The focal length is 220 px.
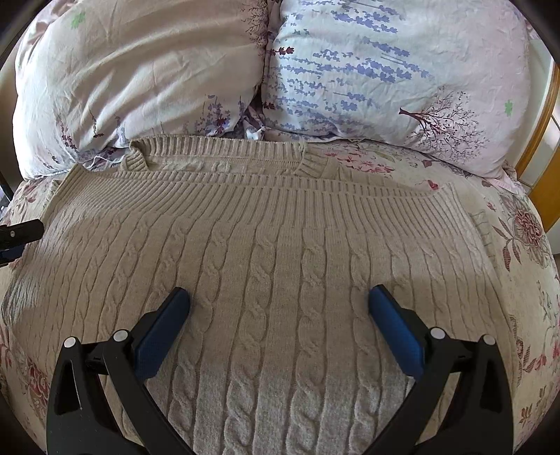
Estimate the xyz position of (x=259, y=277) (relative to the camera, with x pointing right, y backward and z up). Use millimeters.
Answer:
(-11, -110, -26)

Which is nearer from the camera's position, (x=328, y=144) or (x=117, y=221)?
(x=117, y=221)

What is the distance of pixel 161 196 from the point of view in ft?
0.53

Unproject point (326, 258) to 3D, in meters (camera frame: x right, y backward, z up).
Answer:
(0.027, -0.119, -0.017)

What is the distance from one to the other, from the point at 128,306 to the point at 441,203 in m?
0.25

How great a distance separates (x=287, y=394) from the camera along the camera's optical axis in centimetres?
7.3

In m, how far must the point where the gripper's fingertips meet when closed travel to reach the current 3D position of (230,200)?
0.07

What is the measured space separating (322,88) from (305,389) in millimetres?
238

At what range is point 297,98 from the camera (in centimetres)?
19.2

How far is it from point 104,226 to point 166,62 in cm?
16.1

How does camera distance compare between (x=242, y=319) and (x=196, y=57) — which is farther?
(x=196, y=57)

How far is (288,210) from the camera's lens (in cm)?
15.0

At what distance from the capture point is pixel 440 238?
13.2 centimetres

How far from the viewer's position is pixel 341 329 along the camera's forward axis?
3.67 inches

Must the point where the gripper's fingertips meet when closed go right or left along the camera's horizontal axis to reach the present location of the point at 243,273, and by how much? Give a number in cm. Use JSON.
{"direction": "left", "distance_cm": 2.1}

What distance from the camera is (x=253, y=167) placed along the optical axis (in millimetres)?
191

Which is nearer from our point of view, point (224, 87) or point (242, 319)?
point (242, 319)

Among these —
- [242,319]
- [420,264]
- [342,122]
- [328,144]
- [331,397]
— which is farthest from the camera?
[328,144]

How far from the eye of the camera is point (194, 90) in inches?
6.39

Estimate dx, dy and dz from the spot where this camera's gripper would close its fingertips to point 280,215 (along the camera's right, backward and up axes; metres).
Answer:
(-0.001, -0.017, 0.045)

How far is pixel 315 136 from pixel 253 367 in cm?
23.2

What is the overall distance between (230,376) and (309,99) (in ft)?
0.76

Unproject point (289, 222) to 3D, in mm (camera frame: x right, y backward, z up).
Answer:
(6, -140, 3)

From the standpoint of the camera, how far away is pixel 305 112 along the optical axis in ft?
0.66

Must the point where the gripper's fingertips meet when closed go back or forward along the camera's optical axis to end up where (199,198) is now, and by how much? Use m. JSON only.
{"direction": "forward", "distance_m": 0.032}

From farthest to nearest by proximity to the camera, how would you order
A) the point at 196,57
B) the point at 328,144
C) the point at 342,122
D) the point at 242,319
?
1. the point at 328,144
2. the point at 342,122
3. the point at 196,57
4. the point at 242,319
